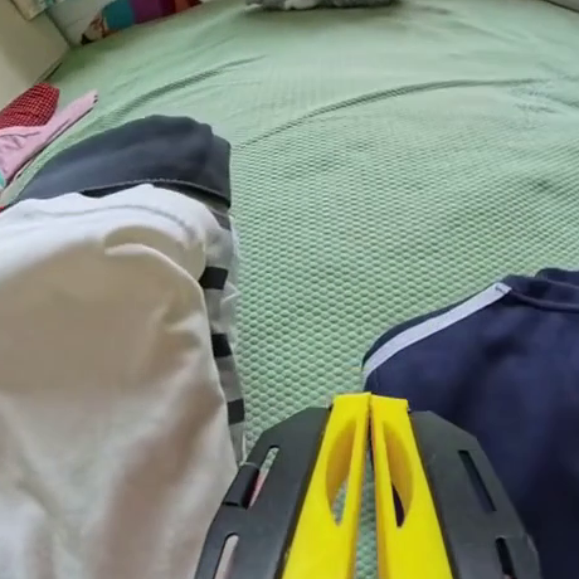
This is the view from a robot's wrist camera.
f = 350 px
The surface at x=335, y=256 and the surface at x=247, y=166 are 0.182 m apart.
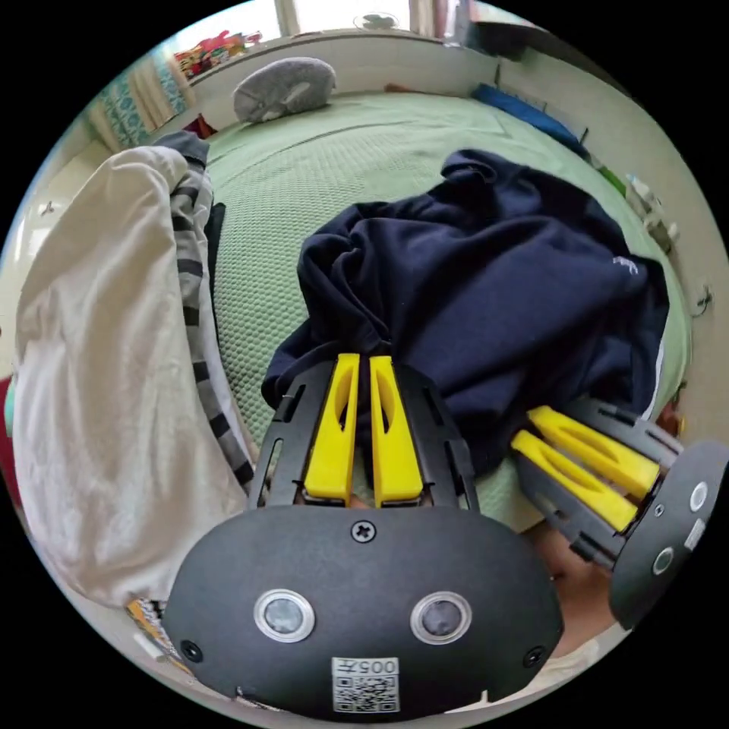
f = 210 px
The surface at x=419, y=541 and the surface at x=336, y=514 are 0.023 m apart.
